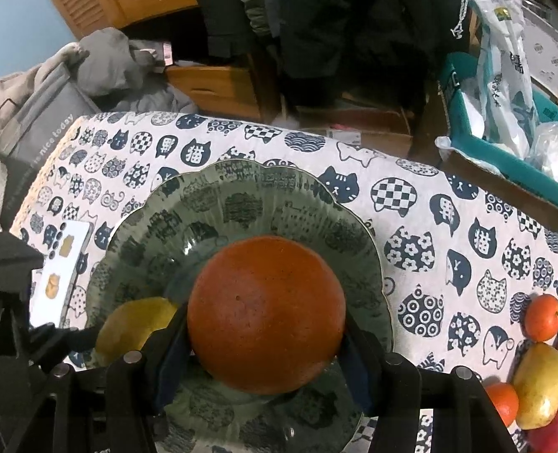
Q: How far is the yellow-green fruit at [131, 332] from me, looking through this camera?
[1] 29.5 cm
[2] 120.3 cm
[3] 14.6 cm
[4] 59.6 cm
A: 3
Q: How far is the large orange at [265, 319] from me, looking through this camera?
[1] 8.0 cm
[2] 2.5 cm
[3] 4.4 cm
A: 1
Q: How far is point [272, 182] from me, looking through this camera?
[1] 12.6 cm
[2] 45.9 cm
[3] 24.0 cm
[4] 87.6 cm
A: 3
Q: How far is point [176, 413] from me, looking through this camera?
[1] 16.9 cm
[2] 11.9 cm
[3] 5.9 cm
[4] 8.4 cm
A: 1
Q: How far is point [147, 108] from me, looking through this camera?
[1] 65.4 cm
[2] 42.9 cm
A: 1
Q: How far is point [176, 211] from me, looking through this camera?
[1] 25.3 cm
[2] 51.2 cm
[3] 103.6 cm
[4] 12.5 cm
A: 1
